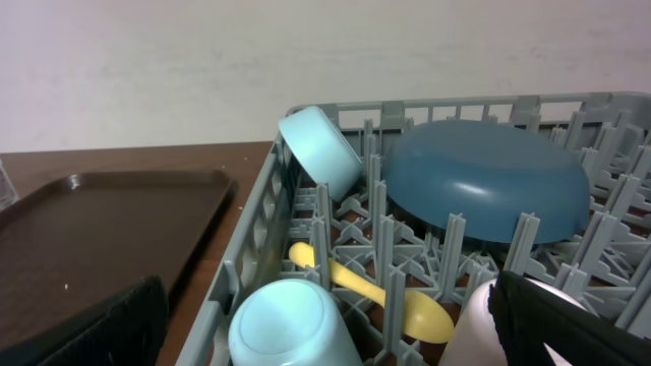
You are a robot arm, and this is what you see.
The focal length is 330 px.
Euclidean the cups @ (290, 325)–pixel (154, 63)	22.0 inches
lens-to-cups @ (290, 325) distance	6.3 inches
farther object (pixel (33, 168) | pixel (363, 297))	pixel (33, 168)
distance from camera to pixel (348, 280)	11.3 inches
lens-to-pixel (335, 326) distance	6.3 inches
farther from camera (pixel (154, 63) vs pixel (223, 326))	pixel (154, 63)
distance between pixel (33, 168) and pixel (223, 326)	25.0 inches
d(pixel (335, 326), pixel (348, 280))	5.1 inches
